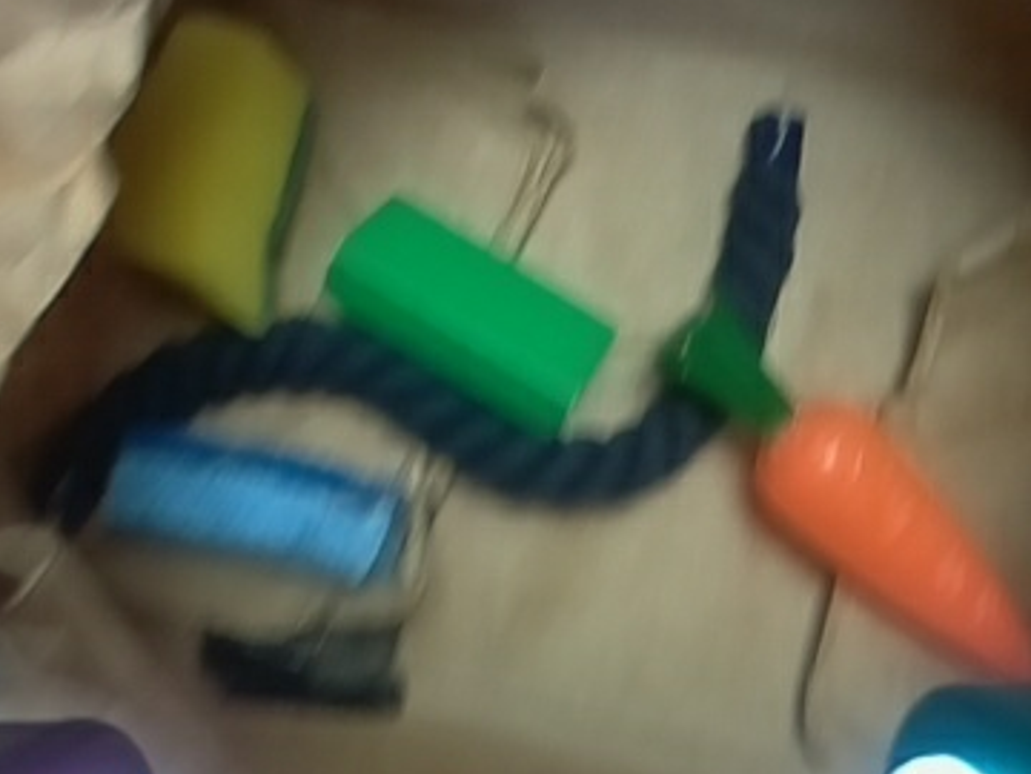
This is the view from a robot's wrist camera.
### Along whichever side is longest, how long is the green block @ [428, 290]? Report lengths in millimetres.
About 60 millimetres.

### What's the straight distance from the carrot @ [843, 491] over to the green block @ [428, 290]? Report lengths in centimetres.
Best guess: 9.9 centimetres.

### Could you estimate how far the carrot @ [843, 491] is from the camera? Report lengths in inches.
Looks like 7.9 inches.

